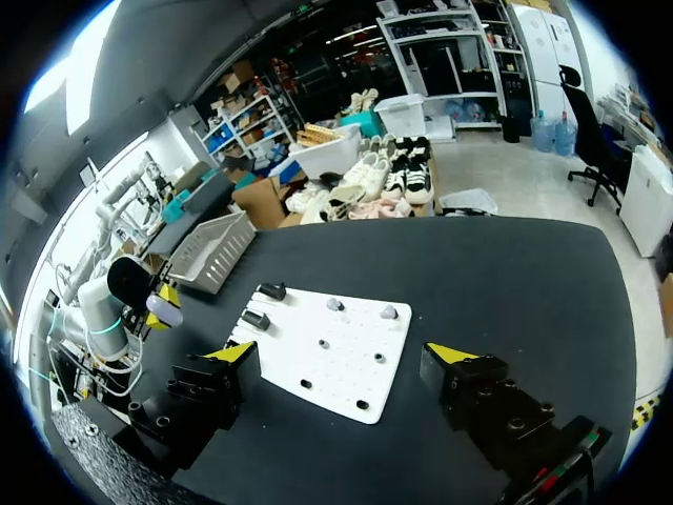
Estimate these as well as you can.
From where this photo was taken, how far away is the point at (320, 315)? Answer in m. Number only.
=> 0.323
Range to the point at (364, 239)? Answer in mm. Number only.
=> 410
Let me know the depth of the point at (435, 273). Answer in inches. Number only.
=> 11.9
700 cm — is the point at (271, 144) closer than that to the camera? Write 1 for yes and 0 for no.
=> 1
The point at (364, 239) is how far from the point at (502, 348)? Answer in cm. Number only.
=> 29.7
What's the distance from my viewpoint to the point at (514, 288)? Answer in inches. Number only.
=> 9.1
